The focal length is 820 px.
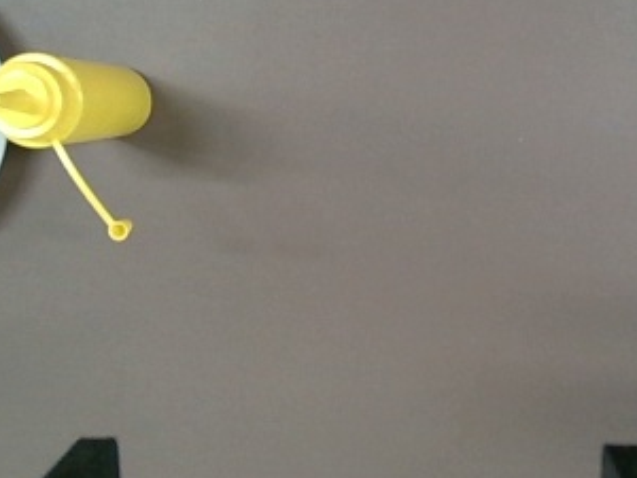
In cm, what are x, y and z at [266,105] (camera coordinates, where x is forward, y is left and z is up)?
(55.7, 3.4, 9.1)

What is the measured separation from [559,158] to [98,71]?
30.0 cm

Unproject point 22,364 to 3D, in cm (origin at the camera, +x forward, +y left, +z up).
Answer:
(60.2, 20.1, -8.4)

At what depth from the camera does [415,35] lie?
21.26 inches

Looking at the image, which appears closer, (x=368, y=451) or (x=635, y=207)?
(x=635, y=207)

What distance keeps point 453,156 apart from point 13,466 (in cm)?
37.4

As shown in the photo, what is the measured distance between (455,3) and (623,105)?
0.135m

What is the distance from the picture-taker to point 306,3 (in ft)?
1.779

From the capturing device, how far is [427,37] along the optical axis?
54.0 cm

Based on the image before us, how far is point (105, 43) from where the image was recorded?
55.8 cm

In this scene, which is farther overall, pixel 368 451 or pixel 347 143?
pixel 368 451

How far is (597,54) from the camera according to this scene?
1.748 ft

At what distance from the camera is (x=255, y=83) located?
555 mm

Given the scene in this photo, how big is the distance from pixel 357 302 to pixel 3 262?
242 mm

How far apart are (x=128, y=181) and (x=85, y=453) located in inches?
17.23

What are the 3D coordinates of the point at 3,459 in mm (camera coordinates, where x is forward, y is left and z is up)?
(615, 216, -151)

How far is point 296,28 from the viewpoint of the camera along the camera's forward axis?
54.6 centimetres

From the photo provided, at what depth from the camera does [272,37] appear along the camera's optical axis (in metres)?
0.548

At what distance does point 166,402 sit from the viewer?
59.9cm

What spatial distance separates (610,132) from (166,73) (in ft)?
0.996
